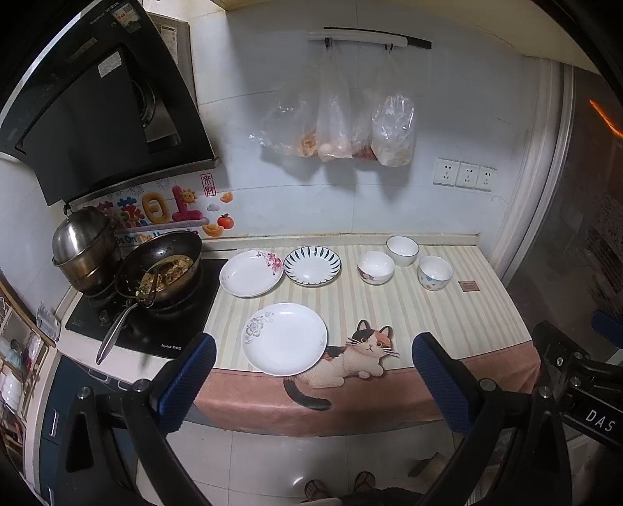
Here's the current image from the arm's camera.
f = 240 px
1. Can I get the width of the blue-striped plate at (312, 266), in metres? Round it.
Best guess: 0.18 metres.
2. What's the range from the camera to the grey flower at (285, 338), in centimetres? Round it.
Looks like 57 centimetres.
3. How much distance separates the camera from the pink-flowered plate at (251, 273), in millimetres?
Estimated at 754 millimetres.
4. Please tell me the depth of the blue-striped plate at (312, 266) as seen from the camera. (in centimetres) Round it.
Close to 77 centimetres.
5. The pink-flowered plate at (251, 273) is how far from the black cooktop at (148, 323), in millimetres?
~376 millimetres
